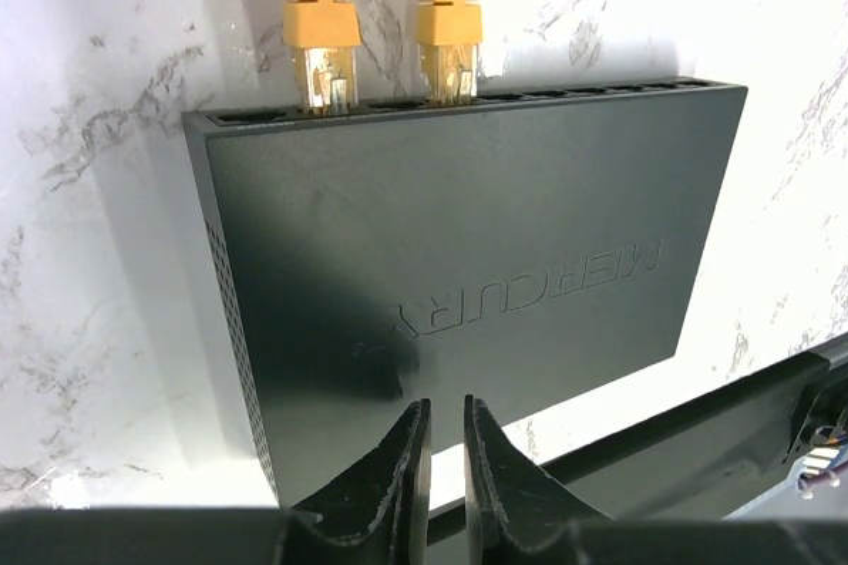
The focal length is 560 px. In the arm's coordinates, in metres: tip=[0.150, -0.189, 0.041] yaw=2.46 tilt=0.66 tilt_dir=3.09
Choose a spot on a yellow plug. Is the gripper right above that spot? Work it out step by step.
Yellow plug: at (320, 27)
Going straight down, the gripper lands at: (423, 393)
Offset right in the image ≈ -0.018 m
Offset up in the image ≈ 0.091 m
Image right, in the arm's axes = (cos(yaw), sin(yaw)) = (cos(2.46), sin(2.46)) = (-0.777, 0.630)
Image up, in the arm's axes = (-sin(yaw), cos(yaw)) = (-0.630, -0.777)
Move = offset right × image right + offset up × image up = -0.018 × (-0.777, 0.630) + 0.091 × (-0.630, -0.777) = (-0.043, -0.082) m
Goal = tip + move = (0.150, -0.189) + (-0.043, -0.082) = (0.107, -0.271) m
Distance to move = √((-0.043)² + (-0.082)²) = 0.093 m
Lined up (within 0.02 m)? 0.093 ≥ 0.02, so no
